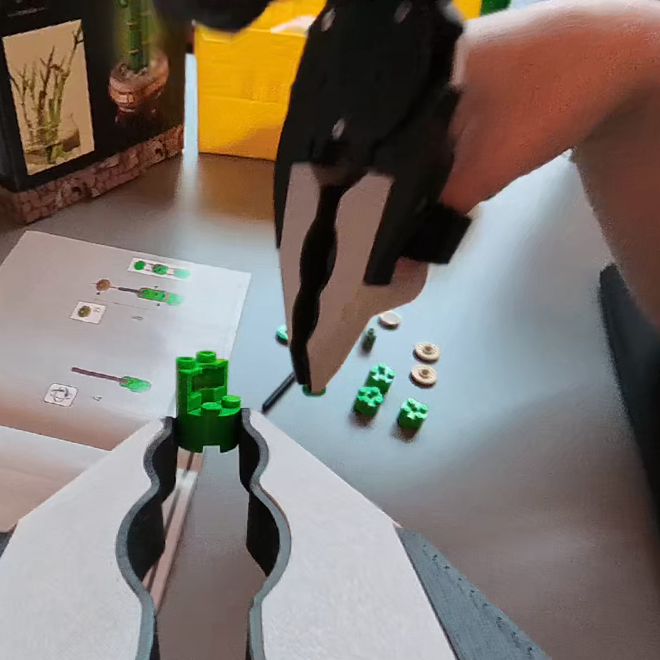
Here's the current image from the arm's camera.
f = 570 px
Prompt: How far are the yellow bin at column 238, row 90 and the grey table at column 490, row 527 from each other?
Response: approximately 422mm

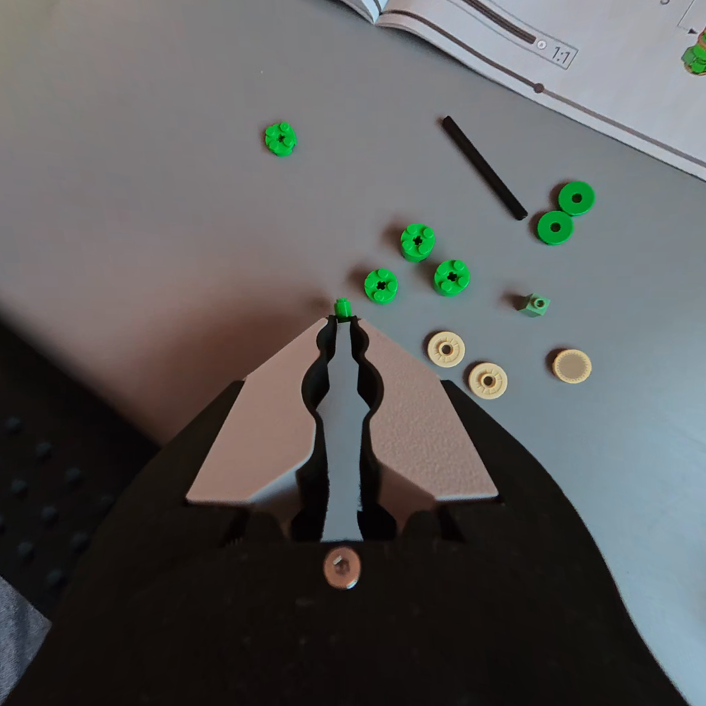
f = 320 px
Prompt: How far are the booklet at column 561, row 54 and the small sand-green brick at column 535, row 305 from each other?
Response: approximately 125mm

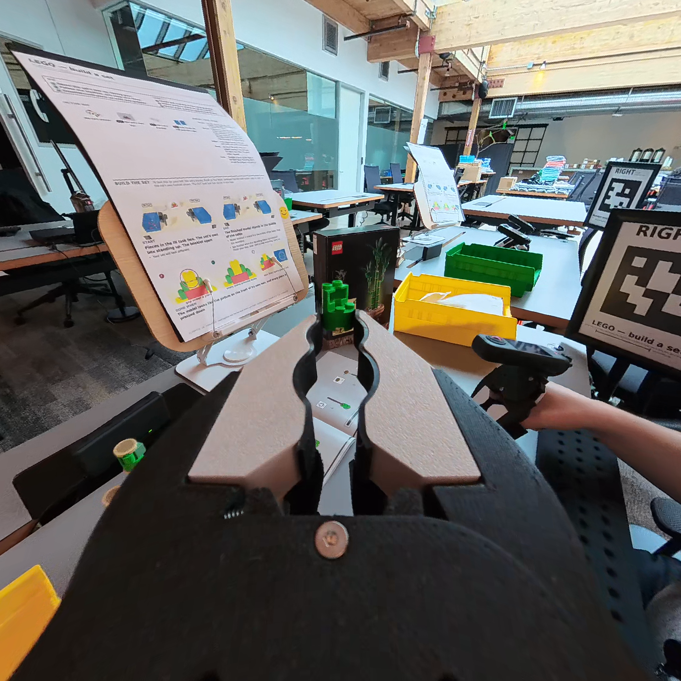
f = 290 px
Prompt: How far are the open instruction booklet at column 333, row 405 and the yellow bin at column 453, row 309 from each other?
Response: approximately 371mm

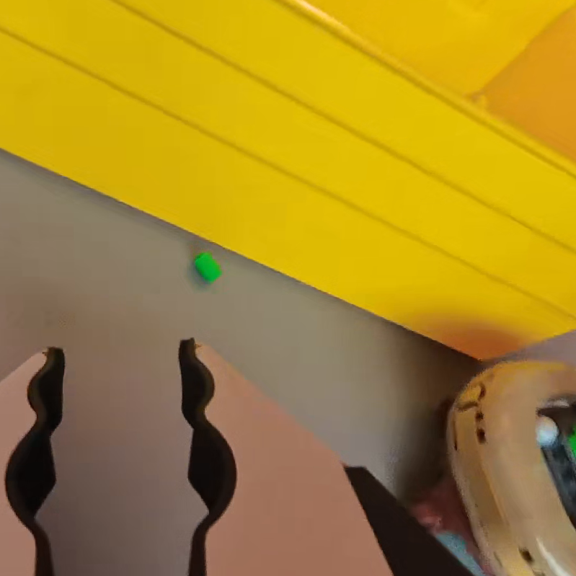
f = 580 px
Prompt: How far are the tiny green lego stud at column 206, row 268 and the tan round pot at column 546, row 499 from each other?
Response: approximately 143mm

